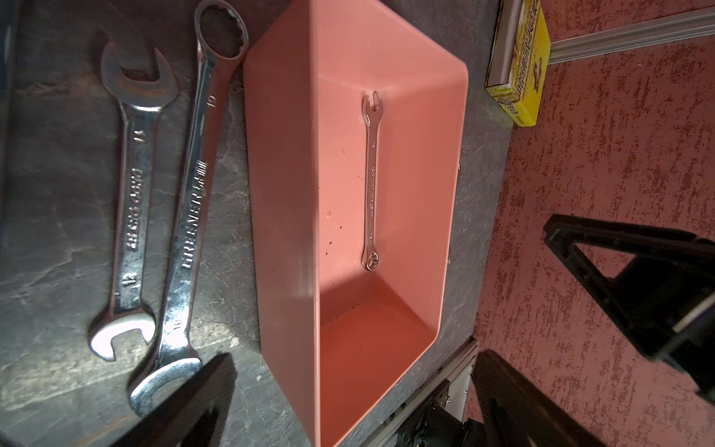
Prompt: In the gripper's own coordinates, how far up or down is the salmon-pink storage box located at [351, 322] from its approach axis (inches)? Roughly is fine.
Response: 5 inches down

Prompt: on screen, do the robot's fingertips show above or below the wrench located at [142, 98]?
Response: below

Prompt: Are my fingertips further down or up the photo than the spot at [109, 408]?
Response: up

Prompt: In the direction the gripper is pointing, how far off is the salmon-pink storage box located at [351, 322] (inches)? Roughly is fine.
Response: roughly 5 inches

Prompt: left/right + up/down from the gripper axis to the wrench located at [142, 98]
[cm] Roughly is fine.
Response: 10 centimetres left, then 8 centimetres up

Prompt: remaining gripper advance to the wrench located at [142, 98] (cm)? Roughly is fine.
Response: roughly 7 centimetres

